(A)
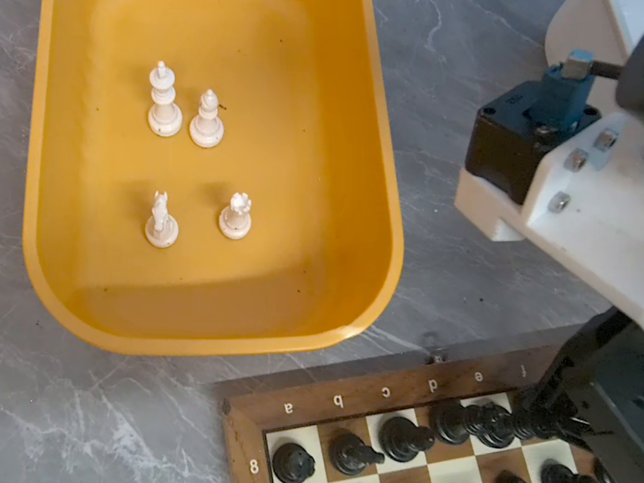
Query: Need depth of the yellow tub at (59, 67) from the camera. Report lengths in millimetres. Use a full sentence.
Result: The camera is separated from the yellow tub at (59, 67) by 237 mm.
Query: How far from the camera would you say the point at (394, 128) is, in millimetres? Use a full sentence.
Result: Looking through the camera, the point at (394, 128) is about 340 mm away.
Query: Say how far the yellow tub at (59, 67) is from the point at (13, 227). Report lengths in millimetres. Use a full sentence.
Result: A straight line from the yellow tub at (59, 67) to the point at (13, 227) would be 84 mm long.
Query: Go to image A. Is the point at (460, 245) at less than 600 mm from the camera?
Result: yes
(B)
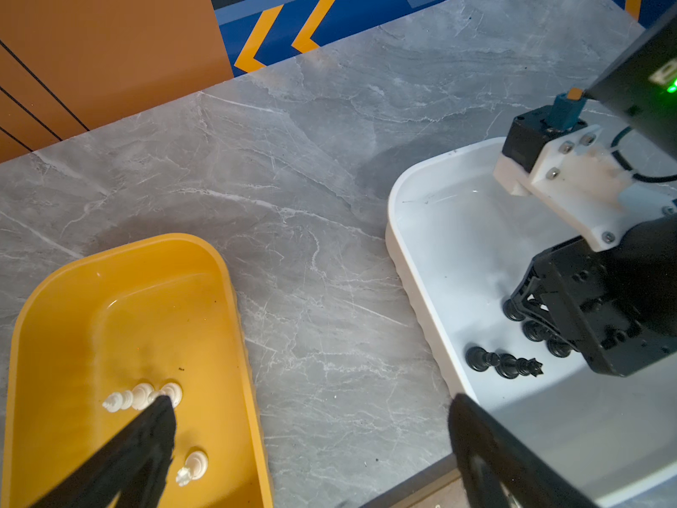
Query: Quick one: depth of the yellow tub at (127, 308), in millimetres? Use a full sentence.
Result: The camera's distance to the yellow tub at (127, 308) comes out to 261 mm.
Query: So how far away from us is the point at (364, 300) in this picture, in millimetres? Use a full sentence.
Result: The camera's distance to the point at (364, 300) comes out to 284 mm.
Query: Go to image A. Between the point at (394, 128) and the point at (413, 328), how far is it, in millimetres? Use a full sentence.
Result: The point at (413, 328) and the point at (394, 128) sit about 119 mm from each other.
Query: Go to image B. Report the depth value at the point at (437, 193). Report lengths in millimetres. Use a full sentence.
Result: Seen from the camera, the point at (437, 193) lies at a depth of 311 mm.
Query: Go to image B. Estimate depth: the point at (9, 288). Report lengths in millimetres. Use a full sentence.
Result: The camera sees the point at (9, 288) at a depth of 263 mm.
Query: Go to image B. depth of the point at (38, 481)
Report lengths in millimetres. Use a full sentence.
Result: The depth of the point at (38, 481) is 182 mm.
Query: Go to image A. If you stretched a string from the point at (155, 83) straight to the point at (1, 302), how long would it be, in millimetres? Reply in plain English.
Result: Straight-line distance, the point at (155, 83) to the point at (1, 302): 134 mm.
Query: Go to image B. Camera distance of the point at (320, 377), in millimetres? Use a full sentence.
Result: The camera is separated from the point at (320, 377) by 260 mm.
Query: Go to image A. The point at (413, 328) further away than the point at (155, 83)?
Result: yes
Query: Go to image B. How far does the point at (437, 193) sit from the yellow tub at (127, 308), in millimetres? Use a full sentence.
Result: From the yellow tub at (127, 308) to the point at (437, 193) it is 331 mm.
